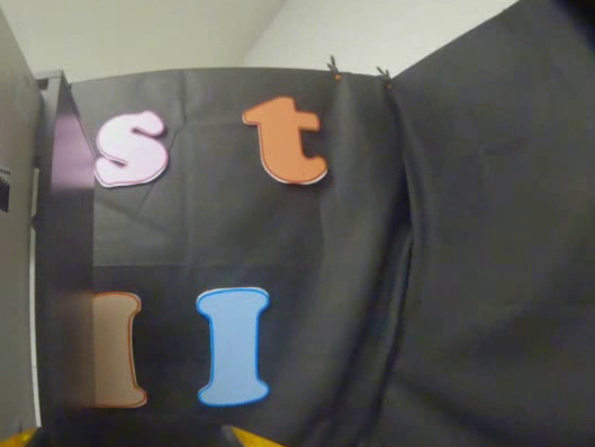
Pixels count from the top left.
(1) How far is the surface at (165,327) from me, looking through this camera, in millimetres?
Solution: 730 millimetres or so.
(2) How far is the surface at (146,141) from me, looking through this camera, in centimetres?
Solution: 82.9 centimetres from the camera.
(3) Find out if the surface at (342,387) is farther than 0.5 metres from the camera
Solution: yes
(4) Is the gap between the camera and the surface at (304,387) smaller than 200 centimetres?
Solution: yes
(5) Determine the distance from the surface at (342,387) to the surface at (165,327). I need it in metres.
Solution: Just about 0.460 metres.
